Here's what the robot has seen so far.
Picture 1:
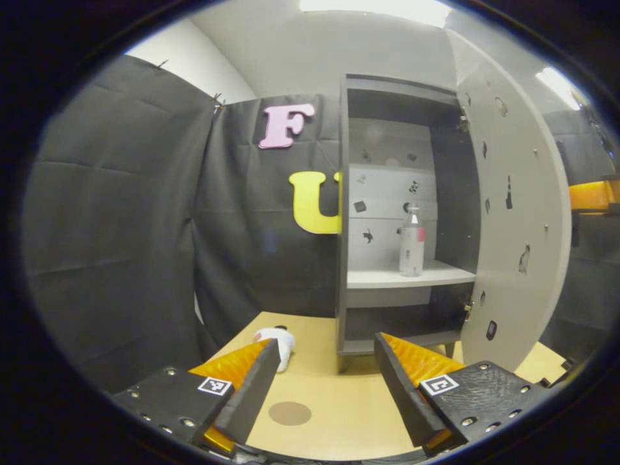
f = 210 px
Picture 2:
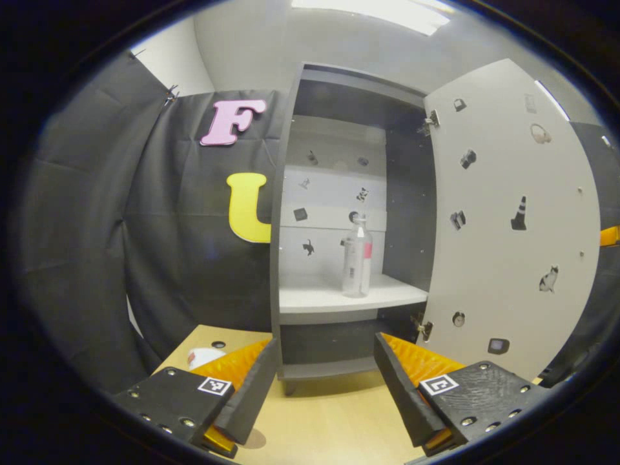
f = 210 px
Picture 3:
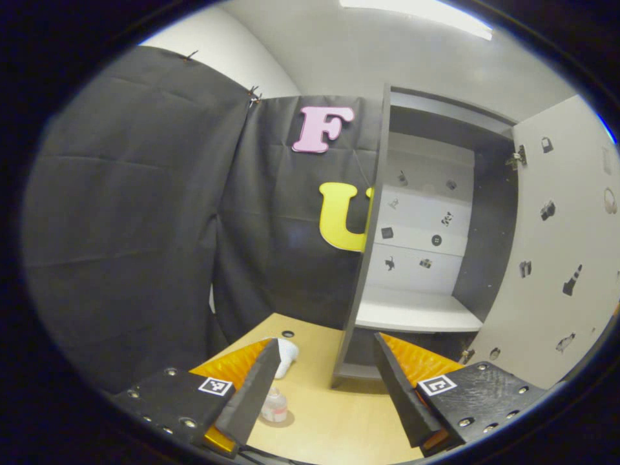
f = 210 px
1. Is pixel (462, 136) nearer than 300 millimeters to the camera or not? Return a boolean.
false
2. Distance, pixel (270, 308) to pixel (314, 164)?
They're about 1010 millimeters apart.
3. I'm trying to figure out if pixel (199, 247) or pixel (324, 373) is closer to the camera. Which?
It looks like pixel (324, 373) is nearer.
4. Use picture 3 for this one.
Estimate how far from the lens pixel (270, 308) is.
Its depth is about 1200 millimeters.
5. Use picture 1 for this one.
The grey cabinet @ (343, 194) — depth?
Around 486 millimeters.
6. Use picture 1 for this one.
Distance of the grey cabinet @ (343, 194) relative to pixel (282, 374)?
It's about 726 millimeters.
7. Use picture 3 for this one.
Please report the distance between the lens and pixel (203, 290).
Roughly 1089 millimeters from the viewpoint.
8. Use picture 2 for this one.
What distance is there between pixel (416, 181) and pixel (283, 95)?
I get 1024 millimeters.
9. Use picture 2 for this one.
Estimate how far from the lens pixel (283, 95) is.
About 1014 millimeters from the camera.
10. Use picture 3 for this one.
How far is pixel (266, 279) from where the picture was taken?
1180 millimeters or so.
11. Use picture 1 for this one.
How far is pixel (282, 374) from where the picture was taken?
That's 579 millimeters.
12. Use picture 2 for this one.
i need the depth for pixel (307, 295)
529 millimeters, roughly.
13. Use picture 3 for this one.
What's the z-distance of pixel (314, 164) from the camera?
Roughly 1083 millimeters from the viewpoint.
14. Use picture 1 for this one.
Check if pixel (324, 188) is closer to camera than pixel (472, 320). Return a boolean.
false
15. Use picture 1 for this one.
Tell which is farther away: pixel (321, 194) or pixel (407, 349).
It's pixel (321, 194).
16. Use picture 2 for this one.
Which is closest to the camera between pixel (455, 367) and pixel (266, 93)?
Should be pixel (455, 367).
